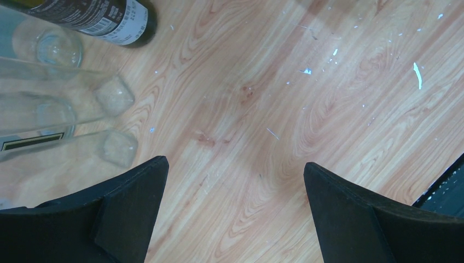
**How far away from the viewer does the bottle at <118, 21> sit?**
Depth: 242 mm.

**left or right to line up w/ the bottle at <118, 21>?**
Should be left.

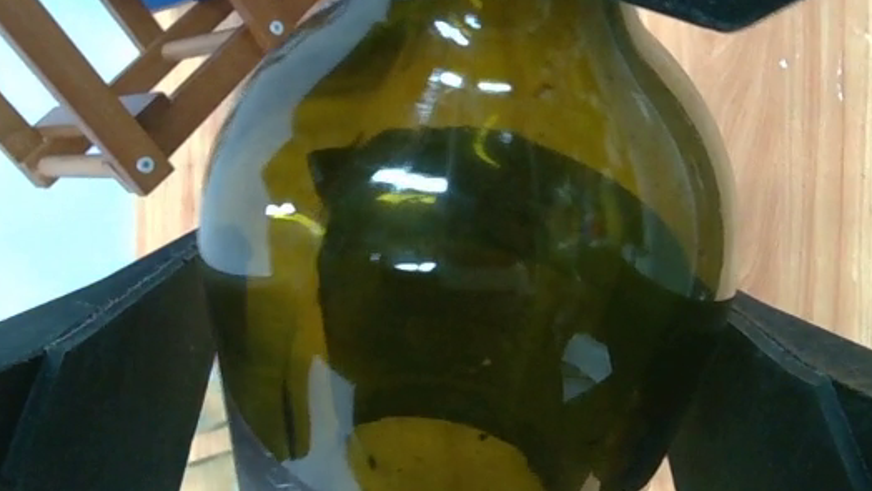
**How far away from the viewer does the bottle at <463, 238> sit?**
Depth: 84 mm.

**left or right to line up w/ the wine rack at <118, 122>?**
Should be left.

